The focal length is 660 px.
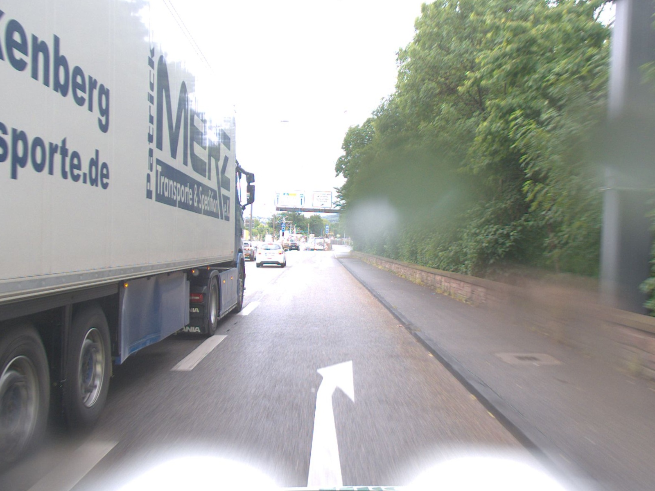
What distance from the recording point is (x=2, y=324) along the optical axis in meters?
3.49

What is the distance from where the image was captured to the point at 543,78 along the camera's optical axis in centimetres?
1452

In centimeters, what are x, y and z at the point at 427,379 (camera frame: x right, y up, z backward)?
(112, -144, -742)

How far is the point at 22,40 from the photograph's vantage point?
360cm

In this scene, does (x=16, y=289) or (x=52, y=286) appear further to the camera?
(x=52, y=286)

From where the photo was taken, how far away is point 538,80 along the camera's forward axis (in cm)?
1431

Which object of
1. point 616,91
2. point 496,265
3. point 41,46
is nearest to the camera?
point 41,46

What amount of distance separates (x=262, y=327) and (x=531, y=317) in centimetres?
476

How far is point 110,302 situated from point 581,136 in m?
9.63

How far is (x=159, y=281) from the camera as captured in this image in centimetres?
704

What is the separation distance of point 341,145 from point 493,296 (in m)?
50.2

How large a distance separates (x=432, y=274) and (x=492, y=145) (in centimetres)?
661

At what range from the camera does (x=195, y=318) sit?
378 inches

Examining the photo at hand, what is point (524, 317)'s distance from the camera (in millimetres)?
11920

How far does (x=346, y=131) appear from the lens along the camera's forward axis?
205 feet

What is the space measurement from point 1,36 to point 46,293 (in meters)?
1.43

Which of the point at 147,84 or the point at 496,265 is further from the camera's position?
the point at 496,265

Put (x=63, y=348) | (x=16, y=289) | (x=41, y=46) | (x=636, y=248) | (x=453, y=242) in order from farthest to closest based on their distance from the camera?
1. (x=453, y=242)
2. (x=636, y=248)
3. (x=63, y=348)
4. (x=41, y=46)
5. (x=16, y=289)

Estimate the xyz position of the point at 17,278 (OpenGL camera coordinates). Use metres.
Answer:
(-1.66, -0.17, -3.56)

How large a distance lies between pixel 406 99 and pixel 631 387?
54.7 feet

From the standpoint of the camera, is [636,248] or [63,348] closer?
[63,348]

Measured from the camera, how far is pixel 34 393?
12.9ft

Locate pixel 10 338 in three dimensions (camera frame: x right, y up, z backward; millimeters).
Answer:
(-1779, -497, -3744)
